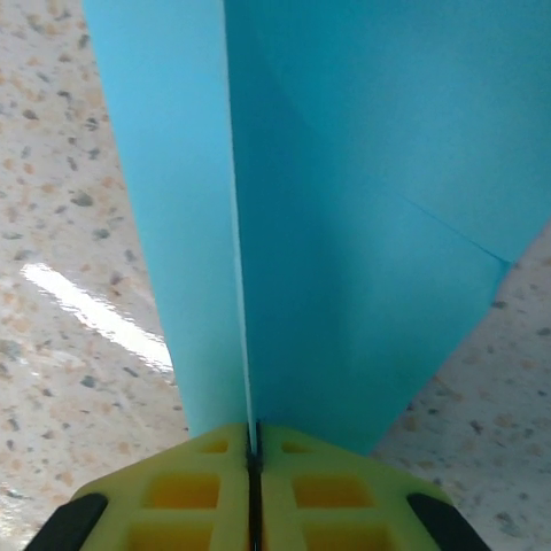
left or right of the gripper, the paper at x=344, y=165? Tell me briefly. Right, judging by the image.
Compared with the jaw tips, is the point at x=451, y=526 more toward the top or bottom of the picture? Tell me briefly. The point at x=451, y=526 is closer to the bottom edge than the jaw tips.
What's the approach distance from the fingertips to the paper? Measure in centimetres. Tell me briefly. 1.7 cm along the approach axis.
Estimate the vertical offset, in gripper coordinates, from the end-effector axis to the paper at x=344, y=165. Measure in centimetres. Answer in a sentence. The gripper should go 5.4 cm up.
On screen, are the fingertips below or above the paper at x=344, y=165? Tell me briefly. In the image, the fingertips are below the paper at x=344, y=165.
